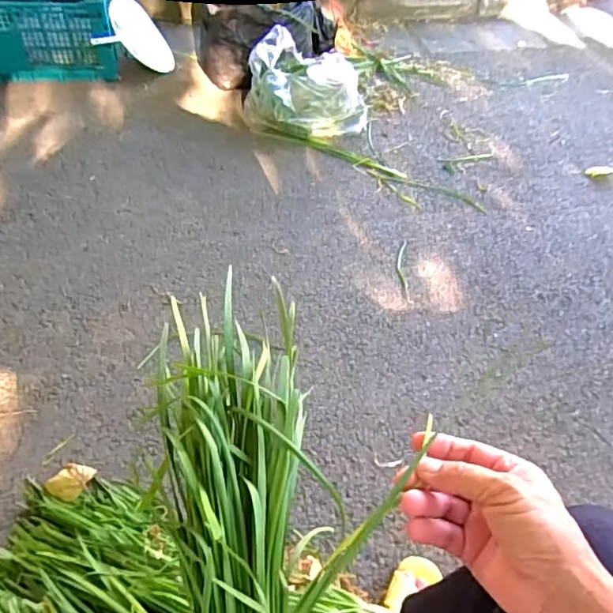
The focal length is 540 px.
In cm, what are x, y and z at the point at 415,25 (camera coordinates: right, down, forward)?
(37.4, -95.9, 184.0)

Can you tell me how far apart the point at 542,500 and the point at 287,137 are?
3.967 ft

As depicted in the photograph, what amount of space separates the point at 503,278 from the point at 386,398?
1.330 ft

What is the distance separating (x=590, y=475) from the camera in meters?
0.862

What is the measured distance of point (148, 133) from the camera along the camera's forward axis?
4.419 feet

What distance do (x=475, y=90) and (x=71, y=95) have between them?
1129mm

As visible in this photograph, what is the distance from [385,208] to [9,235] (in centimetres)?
80.2

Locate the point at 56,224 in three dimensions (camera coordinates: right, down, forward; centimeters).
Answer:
(-52.4, -17.1, 113.0)

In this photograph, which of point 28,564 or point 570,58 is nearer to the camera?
point 28,564

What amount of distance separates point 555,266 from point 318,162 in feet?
1.963

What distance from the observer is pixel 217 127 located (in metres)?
1.391

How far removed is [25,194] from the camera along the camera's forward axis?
116.7cm

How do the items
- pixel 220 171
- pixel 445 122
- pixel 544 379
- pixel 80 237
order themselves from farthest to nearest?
1. pixel 445 122
2. pixel 220 171
3. pixel 80 237
4. pixel 544 379

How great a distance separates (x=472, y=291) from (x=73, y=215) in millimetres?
854

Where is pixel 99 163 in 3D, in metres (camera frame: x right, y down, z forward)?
(-0.479, -0.331, 1.250)

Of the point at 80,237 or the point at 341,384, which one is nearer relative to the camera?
the point at 341,384

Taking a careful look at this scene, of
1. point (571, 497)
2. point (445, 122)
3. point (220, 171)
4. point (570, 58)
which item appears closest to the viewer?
point (571, 497)

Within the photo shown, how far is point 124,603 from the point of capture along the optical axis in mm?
631

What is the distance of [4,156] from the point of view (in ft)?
4.041

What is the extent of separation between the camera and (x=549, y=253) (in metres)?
1.182

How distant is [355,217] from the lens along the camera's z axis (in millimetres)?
1215

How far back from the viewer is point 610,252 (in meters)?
1.199

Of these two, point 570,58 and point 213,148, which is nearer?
point 213,148
